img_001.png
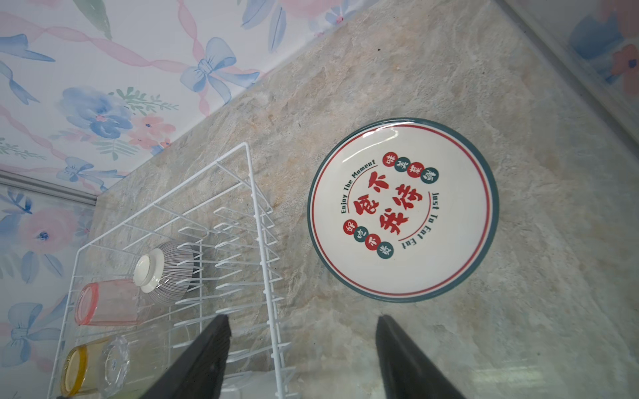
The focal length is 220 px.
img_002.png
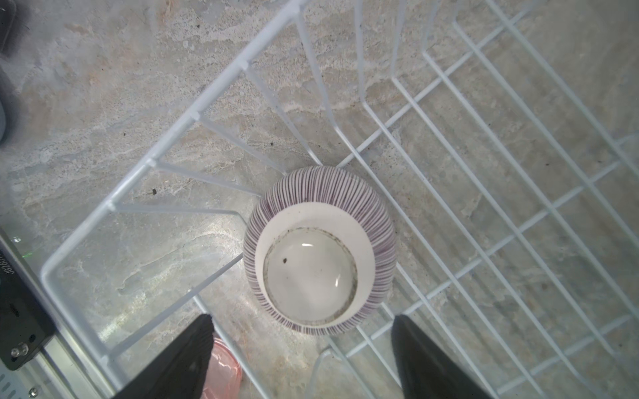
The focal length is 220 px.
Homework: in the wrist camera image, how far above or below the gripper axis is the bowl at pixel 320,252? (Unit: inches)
0.6 inches up.
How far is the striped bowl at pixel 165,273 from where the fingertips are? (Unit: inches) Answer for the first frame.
Roughly 14.4 inches.
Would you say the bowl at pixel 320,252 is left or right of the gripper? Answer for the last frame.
Right.
